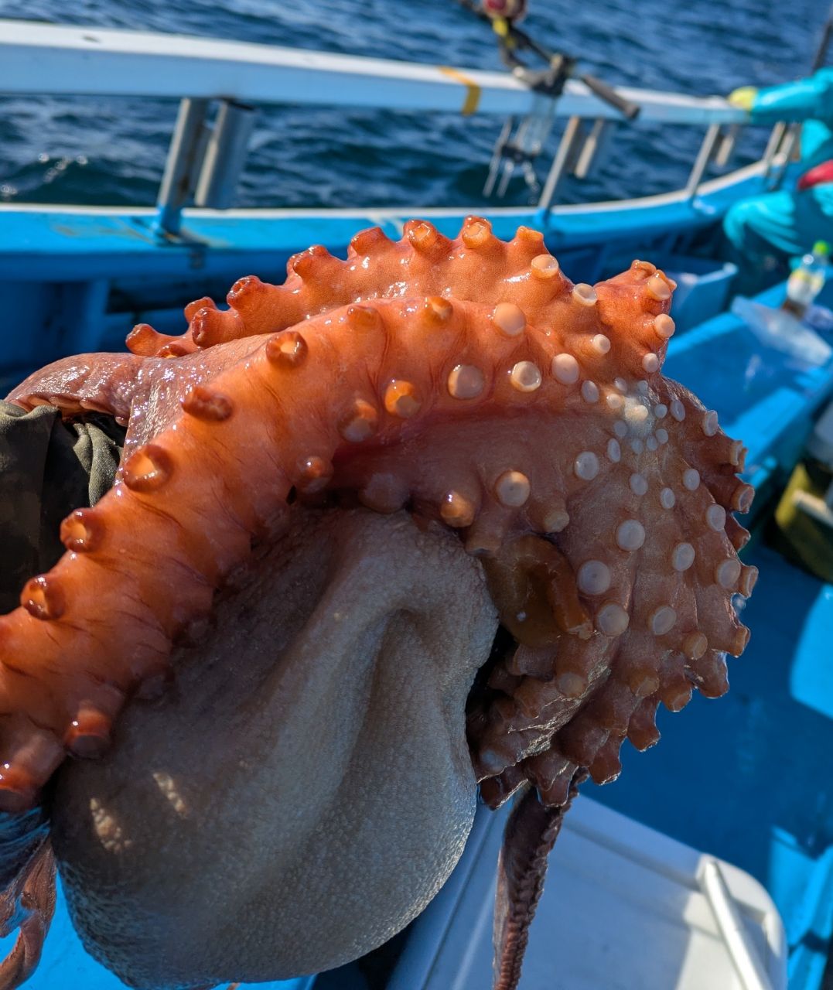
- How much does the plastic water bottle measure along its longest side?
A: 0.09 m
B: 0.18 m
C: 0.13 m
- B: 0.18 m
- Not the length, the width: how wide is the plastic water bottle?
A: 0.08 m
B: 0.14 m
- A: 0.08 m
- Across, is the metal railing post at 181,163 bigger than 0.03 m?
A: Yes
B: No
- A: Yes
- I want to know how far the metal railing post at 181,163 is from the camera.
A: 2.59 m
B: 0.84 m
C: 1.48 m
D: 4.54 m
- A: 2.59 m
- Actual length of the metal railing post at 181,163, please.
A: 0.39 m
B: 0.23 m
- B: 0.23 m
